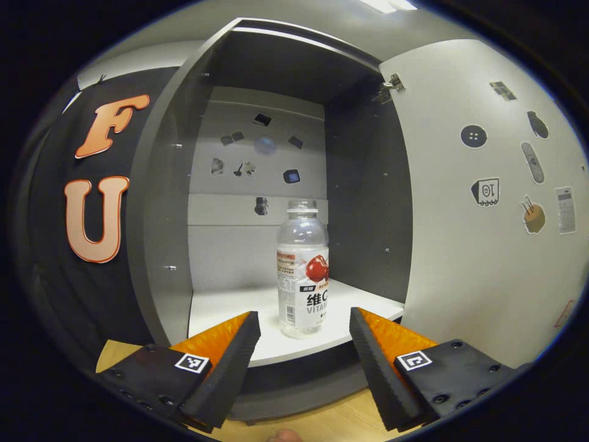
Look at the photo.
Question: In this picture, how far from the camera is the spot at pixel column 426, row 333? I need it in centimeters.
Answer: 21.6 cm.

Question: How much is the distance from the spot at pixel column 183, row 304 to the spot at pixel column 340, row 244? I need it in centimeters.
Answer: 37.4 cm.

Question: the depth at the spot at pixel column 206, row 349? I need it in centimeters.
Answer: 7.8 cm.

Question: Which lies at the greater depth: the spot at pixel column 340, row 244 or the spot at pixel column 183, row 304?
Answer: The spot at pixel column 340, row 244.

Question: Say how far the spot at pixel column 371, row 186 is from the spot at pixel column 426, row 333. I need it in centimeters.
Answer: 33.7 cm.

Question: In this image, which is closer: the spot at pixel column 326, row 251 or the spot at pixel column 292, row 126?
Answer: The spot at pixel column 326, row 251.

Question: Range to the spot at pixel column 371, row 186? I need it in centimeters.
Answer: 38.0 cm.

